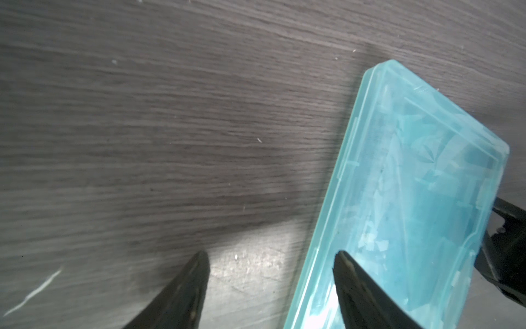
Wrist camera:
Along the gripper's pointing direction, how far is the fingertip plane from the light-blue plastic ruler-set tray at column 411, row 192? 1.9in
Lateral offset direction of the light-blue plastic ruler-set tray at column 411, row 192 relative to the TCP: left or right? right
